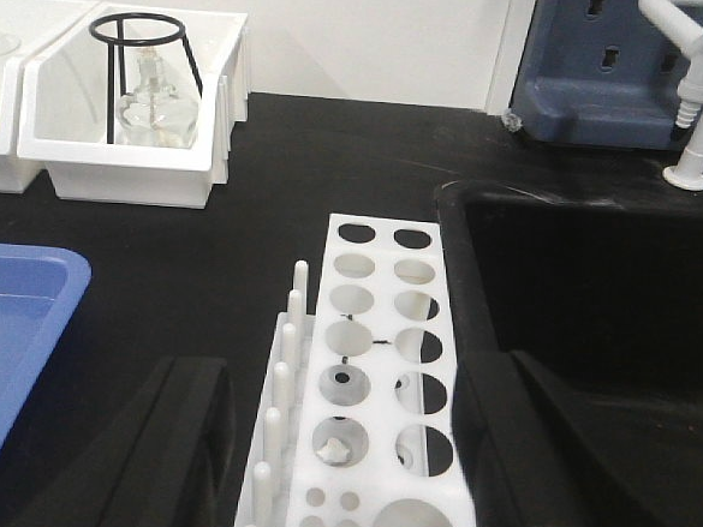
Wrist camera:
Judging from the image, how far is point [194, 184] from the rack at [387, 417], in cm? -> Best guess: 32.4 centimeters.
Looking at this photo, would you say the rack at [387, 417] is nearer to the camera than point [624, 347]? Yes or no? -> yes
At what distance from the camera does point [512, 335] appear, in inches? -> Roughly 27.4 inches from the viewpoint.
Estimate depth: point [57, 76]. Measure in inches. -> It's 20.0 inches away.
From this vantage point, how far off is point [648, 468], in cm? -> Somewhere near 8.3 centimeters.
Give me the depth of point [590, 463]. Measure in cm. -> Roughly 8.2 centimeters from the viewpoint.
